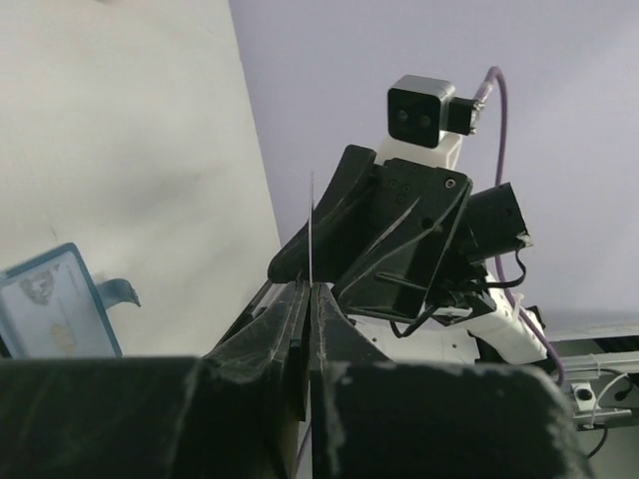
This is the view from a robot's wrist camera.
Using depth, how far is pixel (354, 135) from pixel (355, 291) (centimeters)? 60.1 cm.
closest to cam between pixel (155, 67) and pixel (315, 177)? Pixel (155, 67).
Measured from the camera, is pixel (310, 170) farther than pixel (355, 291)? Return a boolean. True
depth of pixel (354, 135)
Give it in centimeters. 76.2 cm.
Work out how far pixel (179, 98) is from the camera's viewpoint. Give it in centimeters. 47.6 cm.
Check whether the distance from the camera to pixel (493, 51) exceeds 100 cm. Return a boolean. False
